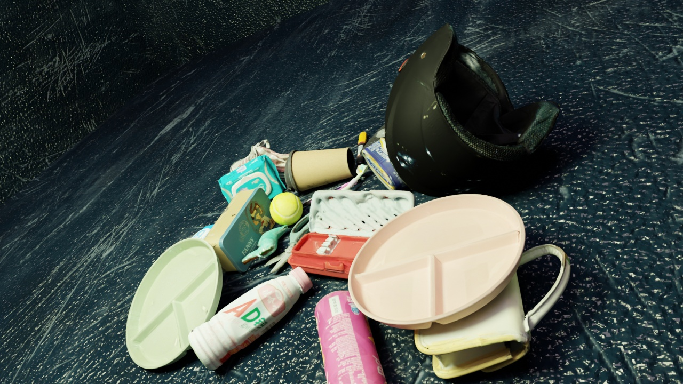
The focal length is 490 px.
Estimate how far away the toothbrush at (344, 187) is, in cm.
93.9
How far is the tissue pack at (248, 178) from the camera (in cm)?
109.5
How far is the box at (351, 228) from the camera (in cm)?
79.0
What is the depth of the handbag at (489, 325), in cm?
56.8
